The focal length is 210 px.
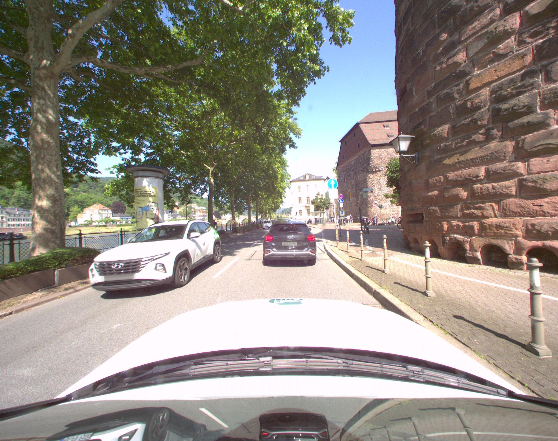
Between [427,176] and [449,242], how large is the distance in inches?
76.7

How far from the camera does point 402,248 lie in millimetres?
7980

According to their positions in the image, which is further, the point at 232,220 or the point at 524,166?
the point at 232,220

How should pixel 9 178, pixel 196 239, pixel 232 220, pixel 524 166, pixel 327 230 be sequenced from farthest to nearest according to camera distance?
pixel 232 220, pixel 327 230, pixel 9 178, pixel 196 239, pixel 524 166

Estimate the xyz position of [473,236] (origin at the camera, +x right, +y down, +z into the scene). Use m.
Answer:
(4.68, 0.43, 5.14)

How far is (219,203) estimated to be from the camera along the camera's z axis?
134 feet

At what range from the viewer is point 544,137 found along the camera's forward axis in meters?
4.13

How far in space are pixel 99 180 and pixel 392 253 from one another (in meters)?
16.3

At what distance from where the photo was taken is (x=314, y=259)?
22.2 ft

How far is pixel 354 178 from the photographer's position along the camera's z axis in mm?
45674

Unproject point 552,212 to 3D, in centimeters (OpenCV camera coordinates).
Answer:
(529, -14, 409)

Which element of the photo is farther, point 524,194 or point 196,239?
point 196,239

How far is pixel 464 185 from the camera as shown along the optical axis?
17.2 feet

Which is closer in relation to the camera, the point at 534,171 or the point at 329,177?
the point at 534,171

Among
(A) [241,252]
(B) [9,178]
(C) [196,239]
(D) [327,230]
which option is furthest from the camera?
(D) [327,230]

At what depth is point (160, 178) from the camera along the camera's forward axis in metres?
10.4

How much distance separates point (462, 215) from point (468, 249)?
0.85 metres

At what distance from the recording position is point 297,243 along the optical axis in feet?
21.2

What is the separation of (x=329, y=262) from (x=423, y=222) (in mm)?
3161

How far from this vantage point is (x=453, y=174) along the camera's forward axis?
5.45m

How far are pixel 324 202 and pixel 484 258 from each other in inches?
1496

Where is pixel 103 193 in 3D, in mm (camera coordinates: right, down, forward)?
(-15633, -2246, 18141)

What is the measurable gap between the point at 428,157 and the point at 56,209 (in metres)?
11.0
